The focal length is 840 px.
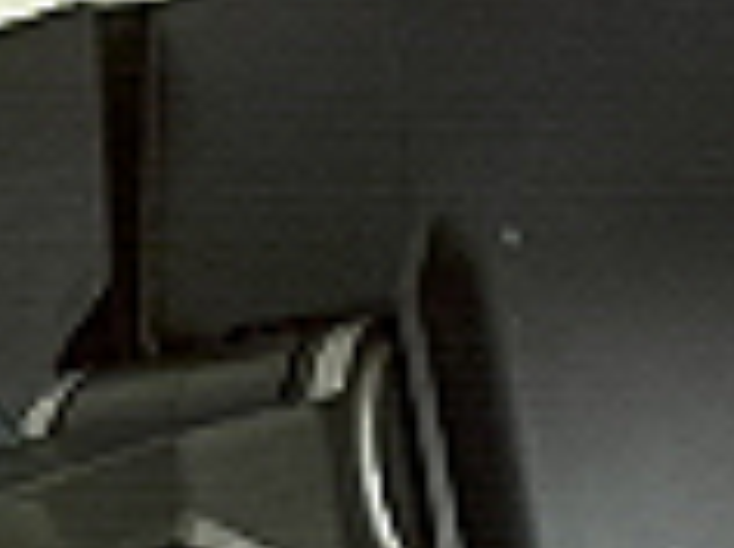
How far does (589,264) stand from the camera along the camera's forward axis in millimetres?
394

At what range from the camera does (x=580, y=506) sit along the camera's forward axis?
0.380 m

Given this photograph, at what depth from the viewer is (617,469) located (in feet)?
1.238

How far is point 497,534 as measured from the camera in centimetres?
38.8

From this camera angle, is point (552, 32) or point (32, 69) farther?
point (32, 69)

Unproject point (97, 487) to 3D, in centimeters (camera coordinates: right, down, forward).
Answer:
(-7.2, 5.8, 23.8)

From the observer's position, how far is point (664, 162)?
15.28 inches

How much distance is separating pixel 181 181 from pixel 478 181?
21.3 centimetres

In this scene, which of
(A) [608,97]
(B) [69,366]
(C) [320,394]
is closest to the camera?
(C) [320,394]

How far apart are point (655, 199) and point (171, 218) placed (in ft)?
0.980

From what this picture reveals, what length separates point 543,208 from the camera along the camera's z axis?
404 millimetres

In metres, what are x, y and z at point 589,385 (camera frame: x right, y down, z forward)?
(0.105, 0.052, 0.386)

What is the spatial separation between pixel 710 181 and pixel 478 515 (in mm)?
191

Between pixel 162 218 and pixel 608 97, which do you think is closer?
pixel 608 97

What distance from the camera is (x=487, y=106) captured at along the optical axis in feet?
1.375

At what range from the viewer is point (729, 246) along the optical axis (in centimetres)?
37.5

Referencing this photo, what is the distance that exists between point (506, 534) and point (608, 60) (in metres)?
0.233

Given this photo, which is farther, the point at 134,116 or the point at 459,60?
the point at 134,116

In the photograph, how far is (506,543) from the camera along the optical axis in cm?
38.6

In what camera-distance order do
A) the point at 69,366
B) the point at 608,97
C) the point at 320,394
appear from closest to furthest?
the point at 320,394
the point at 608,97
the point at 69,366

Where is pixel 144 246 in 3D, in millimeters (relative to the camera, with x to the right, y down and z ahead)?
(-135, -18, 534)

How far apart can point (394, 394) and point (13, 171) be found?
32.0 cm

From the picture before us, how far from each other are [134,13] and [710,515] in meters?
0.460
